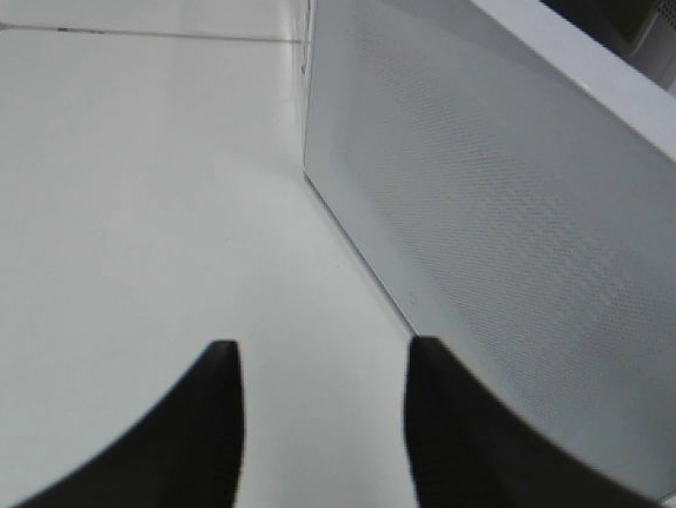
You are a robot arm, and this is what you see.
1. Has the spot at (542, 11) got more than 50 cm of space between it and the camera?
No
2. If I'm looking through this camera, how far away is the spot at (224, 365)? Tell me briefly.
Somewhere near 10.3 cm.
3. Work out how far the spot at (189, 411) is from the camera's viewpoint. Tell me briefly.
The spot at (189, 411) sits about 8.8 cm away.
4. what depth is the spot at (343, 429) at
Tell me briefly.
The spot at (343, 429) sits about 38.6 cm away.
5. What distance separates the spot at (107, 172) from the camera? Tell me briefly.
I'd say 50.5 cm.
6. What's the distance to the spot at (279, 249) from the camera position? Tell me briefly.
Roughly 47.1 cm.
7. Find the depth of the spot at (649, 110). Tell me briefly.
Somewhere near 22.6 cm.
